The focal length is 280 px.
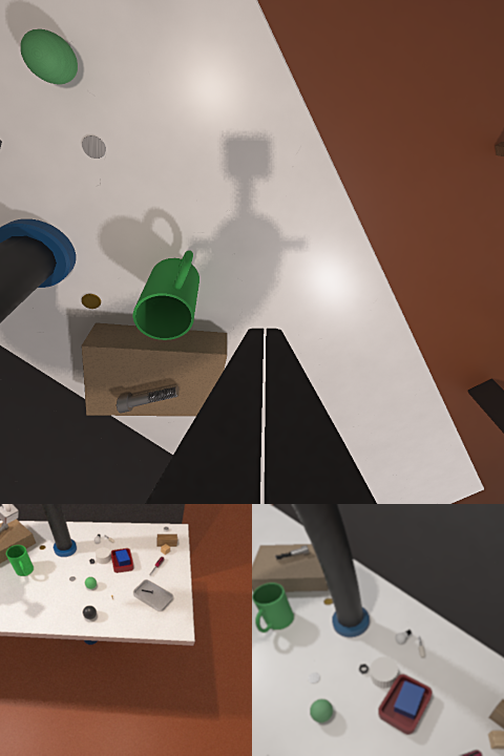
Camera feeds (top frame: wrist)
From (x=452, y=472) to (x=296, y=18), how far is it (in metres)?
1.41

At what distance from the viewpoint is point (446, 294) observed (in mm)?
1389

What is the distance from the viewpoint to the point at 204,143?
33.6 cm

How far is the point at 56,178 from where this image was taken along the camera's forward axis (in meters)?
0.34

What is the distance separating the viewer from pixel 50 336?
43.8 centimetres

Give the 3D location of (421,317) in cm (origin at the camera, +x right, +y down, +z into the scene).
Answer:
(90.3, 34.3, 144.1)

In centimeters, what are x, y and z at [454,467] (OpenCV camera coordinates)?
(56.8, 60.6, 75.6)

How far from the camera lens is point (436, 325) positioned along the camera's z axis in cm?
148.2

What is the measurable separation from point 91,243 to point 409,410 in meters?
0.71

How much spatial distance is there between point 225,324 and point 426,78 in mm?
1093

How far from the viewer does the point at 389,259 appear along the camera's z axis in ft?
4.15

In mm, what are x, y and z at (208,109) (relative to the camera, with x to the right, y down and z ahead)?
(-49, -162, 320)

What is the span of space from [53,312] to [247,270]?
0.948 ft

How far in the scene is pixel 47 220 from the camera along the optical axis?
14.18 inches

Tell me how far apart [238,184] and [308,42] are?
80.0 centimetres

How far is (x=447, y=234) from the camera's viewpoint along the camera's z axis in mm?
1233

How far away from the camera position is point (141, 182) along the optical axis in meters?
0.35
